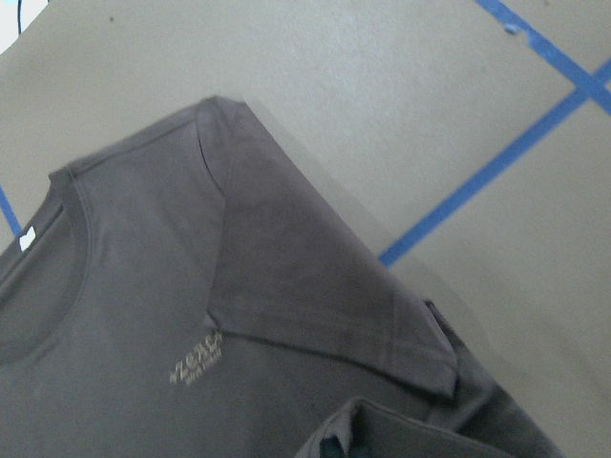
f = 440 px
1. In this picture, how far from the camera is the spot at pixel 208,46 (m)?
0.361
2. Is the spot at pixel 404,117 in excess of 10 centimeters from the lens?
Yes
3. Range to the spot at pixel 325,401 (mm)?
263
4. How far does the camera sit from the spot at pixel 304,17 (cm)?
33.9
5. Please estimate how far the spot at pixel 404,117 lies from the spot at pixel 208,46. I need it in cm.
17.5
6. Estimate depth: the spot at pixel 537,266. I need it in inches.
10.2
